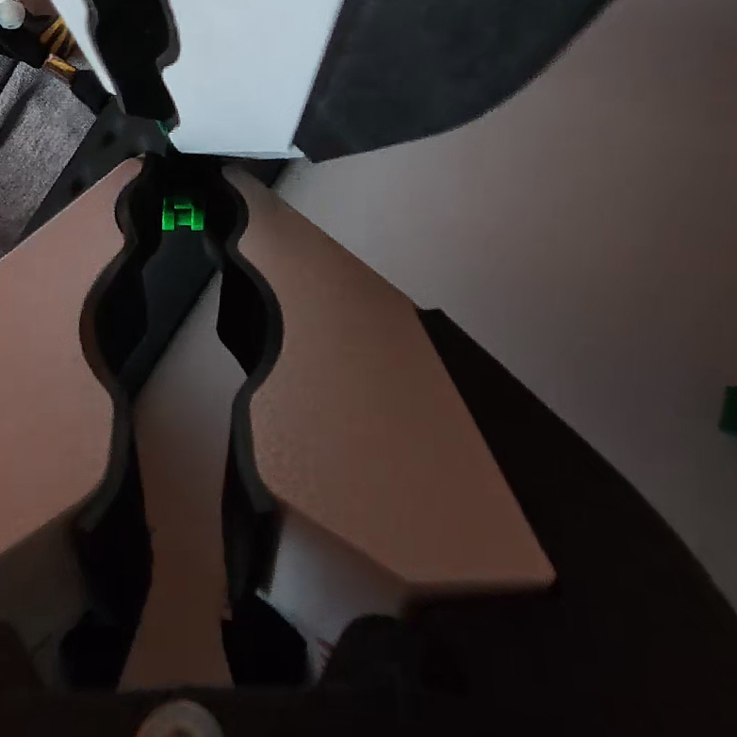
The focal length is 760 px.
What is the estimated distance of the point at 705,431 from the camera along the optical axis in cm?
15.3

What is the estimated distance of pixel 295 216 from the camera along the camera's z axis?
11.1 cm

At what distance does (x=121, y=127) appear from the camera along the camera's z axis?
25.5 cm

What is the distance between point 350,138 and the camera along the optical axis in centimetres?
7.0

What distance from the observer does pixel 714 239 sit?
0.160m

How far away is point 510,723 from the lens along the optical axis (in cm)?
6.1

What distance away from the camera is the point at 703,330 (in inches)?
6.20

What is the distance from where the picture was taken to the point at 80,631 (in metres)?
0.217
